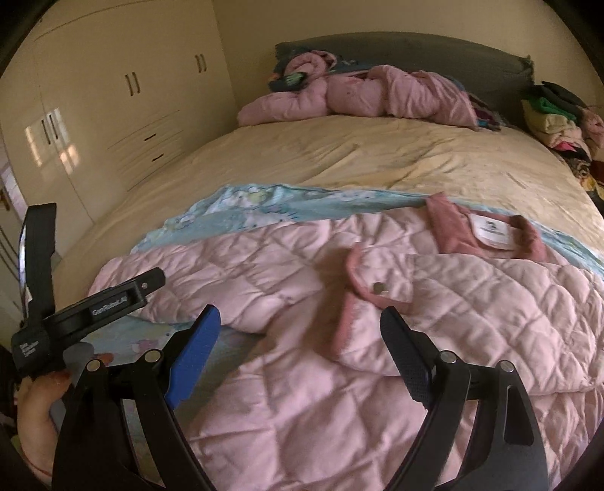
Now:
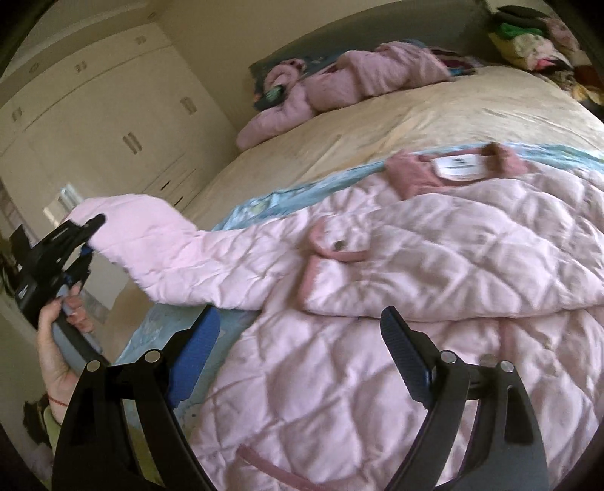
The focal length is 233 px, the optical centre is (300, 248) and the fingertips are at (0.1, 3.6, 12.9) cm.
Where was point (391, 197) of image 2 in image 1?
[429, 243]
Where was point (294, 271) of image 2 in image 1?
[313, 301]
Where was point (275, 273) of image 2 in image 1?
[285, 296]
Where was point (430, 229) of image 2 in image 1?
[477, 299]
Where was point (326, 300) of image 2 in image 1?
[364, 354]
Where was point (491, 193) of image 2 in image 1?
[526, 275]
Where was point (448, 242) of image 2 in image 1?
[490, 317]
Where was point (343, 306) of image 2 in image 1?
[384, 365]
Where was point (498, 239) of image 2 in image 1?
[528, 324]
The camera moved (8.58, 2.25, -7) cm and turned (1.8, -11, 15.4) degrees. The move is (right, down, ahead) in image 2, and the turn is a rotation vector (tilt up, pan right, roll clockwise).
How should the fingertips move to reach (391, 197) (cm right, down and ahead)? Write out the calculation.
In image 1: (429, 243)
Lens distortion: too large to triangulate
Depth by eye ≈ 31.3 cm
Right of the camera ≈ 13.2 cm
Down from the camera ≈ -7.3 cm
From the fingertips = (right, down, depth) - fingertips = (13.2, -7.3, 31.3) - (0.1, 3.6, 12.9) = (13.1, -10.9, 18.4) cm
Between the fingers? no
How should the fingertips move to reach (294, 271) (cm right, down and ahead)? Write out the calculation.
In image 1: (313, 301)
Lens distortion: small
Without the rotation = (313, 301) rotated by (-1.8, 11, -15.4) degrees = (374, 299)
Parallax in x = 374 - 294 = 80 px
Pixels from centre = 374 - 300 = 74 px
Depth = (focal length · move right - pixels from centre · move ahead) / parallax = (233 · 8.58 - 74 · (-7)) / 80 = (1999.14 - (-518)) / 80 = 2517.14 / 80 = 31.5 cm
Right of the camera = (x - centre x) · depth / focal length = (294 - 300) · 31.5 / 233 = -0.8 cm
Down from the camera = (y - centre y) · depth / focal length = (271 - 248) · 31.5 / 233 = 3.1 cm
From the fingertips = (right, down, depth) - fingertips = (-0.8, 3.1, 31.5) - (0.1, 3.6, 12.9) = (-0.9, -0.5, 18.6) cm
Between the fingers? no
